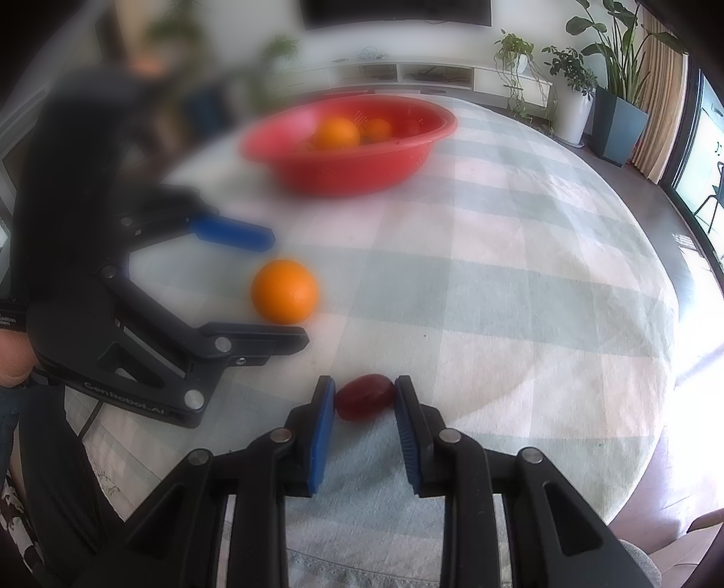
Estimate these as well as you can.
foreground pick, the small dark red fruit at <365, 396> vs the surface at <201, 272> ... the small dark red fruit at <365, 396>
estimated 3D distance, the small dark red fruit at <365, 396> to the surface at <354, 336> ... 4.3 cm
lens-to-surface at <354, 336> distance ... 15.0 cm
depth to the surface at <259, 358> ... 11.7 cm
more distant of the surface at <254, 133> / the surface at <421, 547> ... the surface at <254, 133>
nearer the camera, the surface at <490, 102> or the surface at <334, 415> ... the surface at <334, 415>
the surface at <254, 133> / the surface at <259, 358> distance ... 22.5 cm
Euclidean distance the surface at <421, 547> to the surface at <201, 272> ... 23.2 cm
